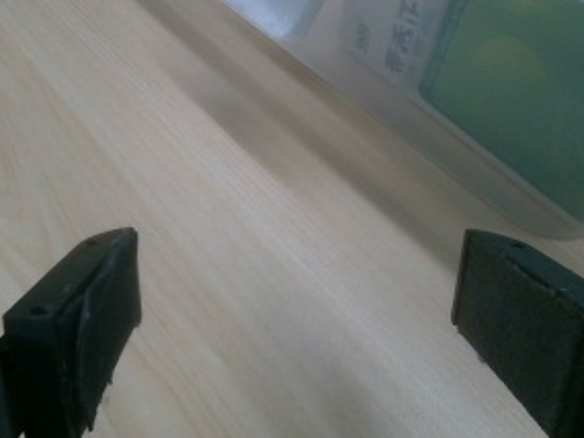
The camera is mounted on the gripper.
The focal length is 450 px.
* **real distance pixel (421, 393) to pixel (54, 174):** 17.7 cm
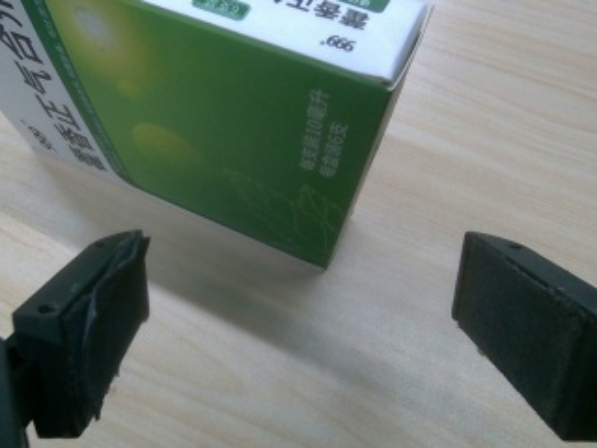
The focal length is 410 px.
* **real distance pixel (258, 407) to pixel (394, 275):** 7.1 cm
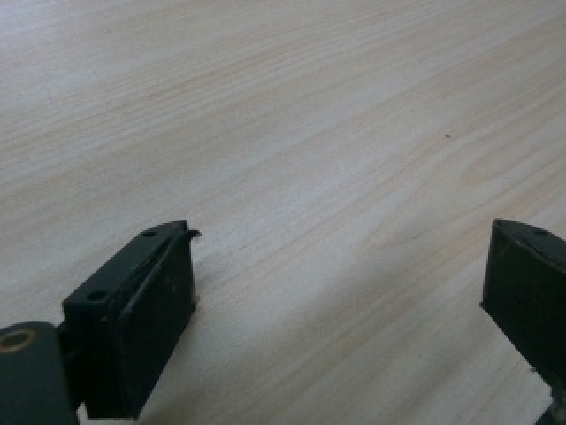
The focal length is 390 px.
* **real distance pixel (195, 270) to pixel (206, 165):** 3.5 cm
